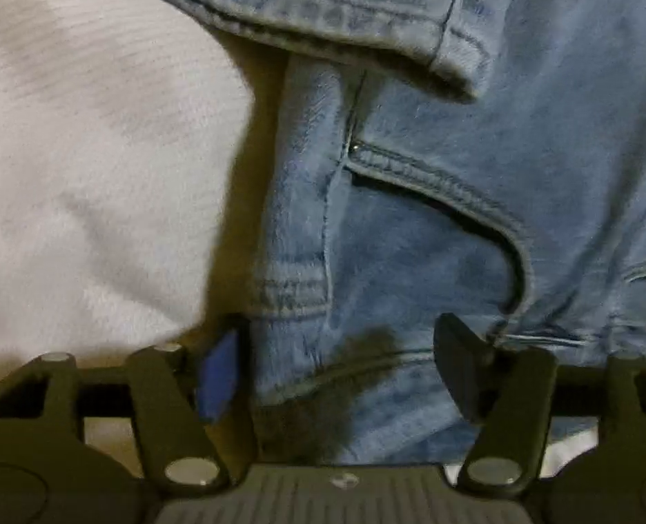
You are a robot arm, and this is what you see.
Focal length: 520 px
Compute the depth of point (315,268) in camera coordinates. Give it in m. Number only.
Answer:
0.142
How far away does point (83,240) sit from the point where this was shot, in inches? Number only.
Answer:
4.8
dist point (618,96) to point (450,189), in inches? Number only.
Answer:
4.3
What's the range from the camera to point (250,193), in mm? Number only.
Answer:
142
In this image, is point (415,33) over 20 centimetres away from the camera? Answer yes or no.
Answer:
No
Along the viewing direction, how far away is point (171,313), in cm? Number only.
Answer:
13.5
